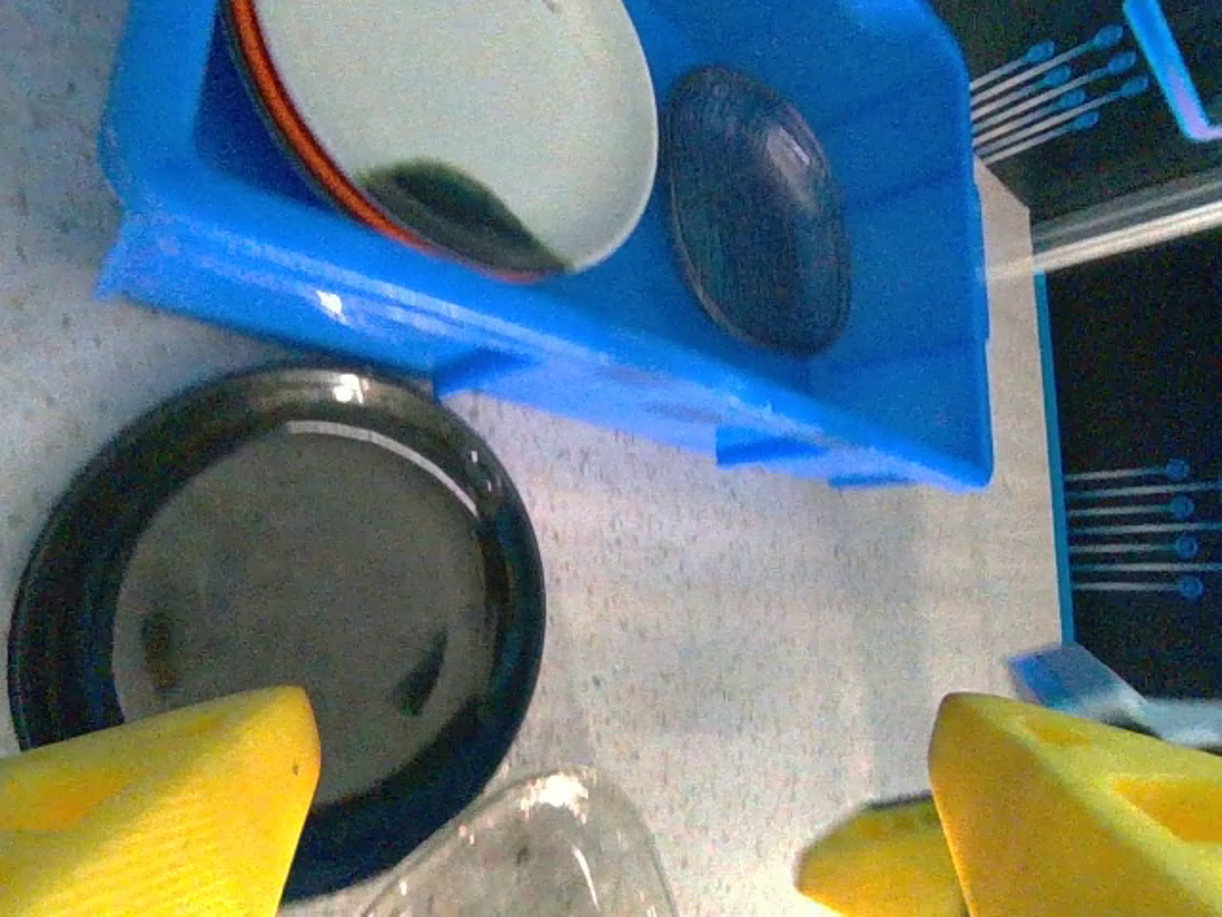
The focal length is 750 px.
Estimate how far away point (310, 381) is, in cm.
21.5
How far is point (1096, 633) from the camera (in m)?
0.721
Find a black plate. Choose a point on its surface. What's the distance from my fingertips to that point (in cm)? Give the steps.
Where the fingertips would meet: pixel (621, 730), depth ≈ 9.3 cm
Black plate: pixel (270, 612), depth ≈ 21.4 cm
Forward = object depth − fingertip depth = 21.4 − 9.3 = 12.1 cm
Right of the fingertips ≈ -10.0 cm
Down from the fingertips ≈ 1.1 cm
Straight-line distance = √(forward² + right² + down²) = √(12.1² + (-10.0)² + 1.1²) = 15.7 cm
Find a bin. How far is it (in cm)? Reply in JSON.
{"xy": [573, 356], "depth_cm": 18.5}
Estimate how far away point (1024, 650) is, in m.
0.620
